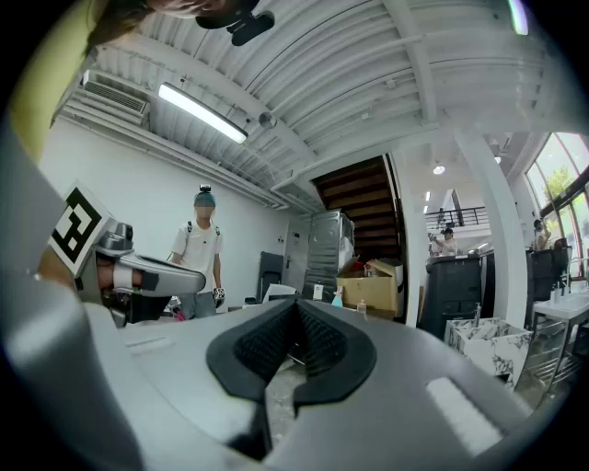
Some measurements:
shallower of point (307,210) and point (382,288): Point (382,288).
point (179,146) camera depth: 5.4 feet.
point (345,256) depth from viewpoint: 5.6 feet.
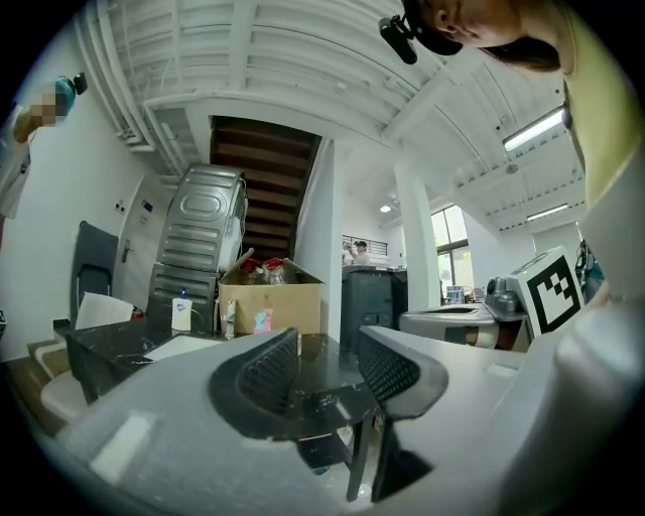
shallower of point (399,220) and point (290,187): Point (290,187).
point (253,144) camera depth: 4.9 feet.
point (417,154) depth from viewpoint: 5.5 feet.
